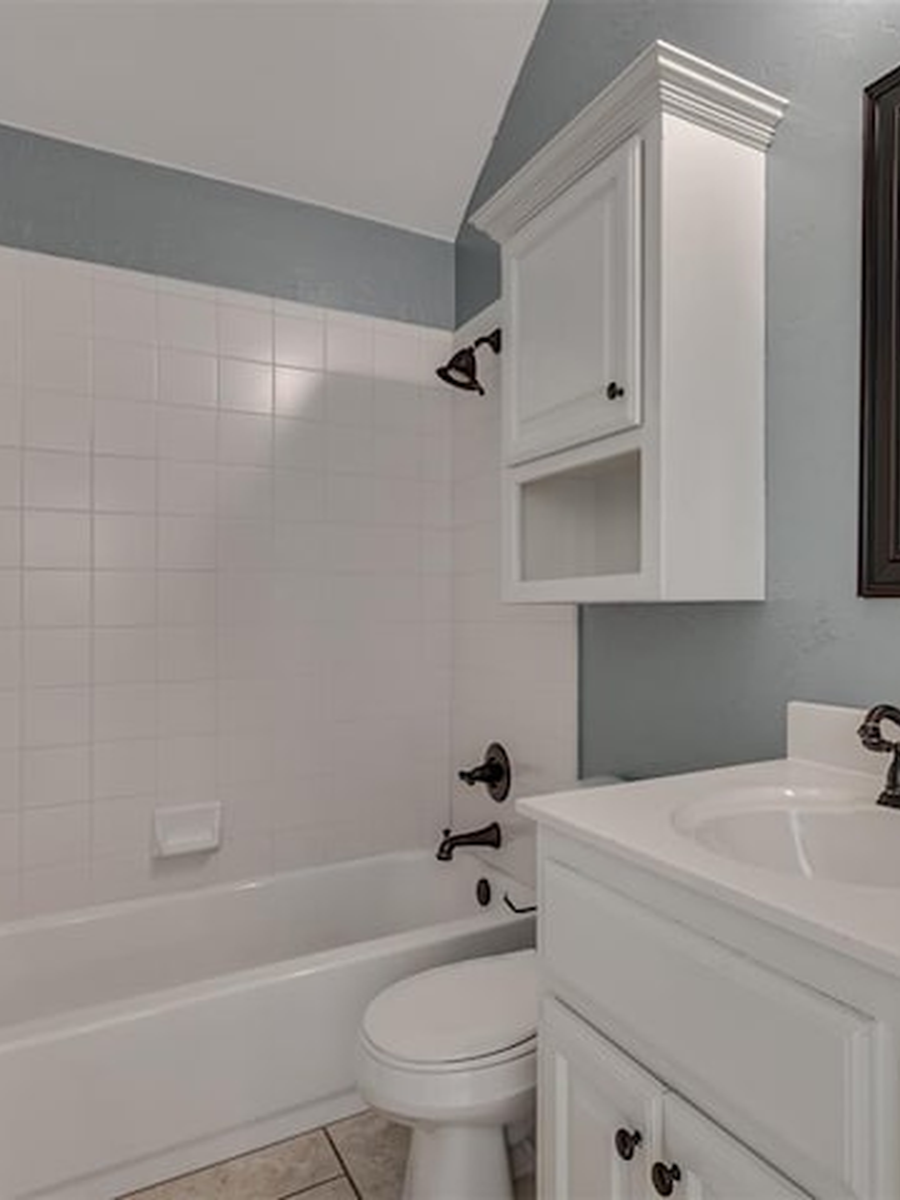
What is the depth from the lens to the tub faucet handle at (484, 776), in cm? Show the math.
Edge pixels: (463, 783), (504, 746)
True span across the view ≈ 16.0 cm
Span in pixels = √((504 − 463)² + (783 − 746)²) = 55 px
Focal length ≈ 780 px
Depth = focal length × true span ÷ span in pixels = 780 × 16.0 ÷ 55 = 226.9 cm
